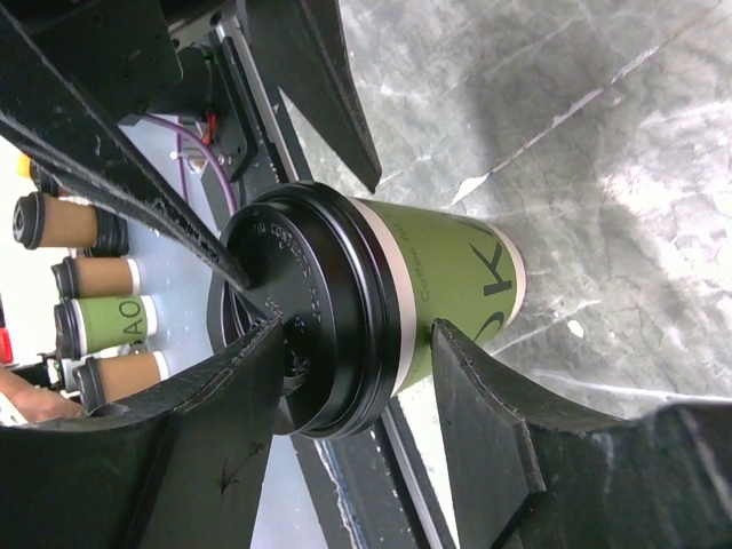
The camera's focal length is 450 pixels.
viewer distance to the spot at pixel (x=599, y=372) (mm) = 196
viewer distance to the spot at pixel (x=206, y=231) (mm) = 138
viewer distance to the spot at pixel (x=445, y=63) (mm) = 236
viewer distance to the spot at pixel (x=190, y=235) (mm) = 134
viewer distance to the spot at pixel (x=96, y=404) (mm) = 590
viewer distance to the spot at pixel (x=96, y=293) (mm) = 661
